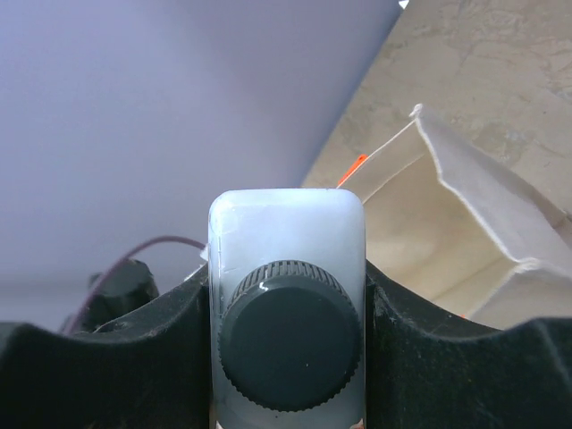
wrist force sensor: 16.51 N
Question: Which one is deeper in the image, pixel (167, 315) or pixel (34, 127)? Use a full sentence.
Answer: Between pixel (34, 127) and pixel (167, 315), the object deeper in the scene is pixel (34, 127).

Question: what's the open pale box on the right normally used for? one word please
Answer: storage

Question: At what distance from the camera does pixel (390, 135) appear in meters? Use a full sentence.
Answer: Pixel (390, 135) is at a depth of 0.625 m.

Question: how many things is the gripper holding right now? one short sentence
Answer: it's holding one thing.

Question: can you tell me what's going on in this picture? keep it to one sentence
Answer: a dark gripper is holding a white bottle with a black ribbed cap, with an open pale box behind it on a brownish surface.

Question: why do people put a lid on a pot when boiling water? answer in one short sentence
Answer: it traps the heat so the water boils faster.

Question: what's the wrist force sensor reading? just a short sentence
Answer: the wrist force sensor reads 16.51 N.

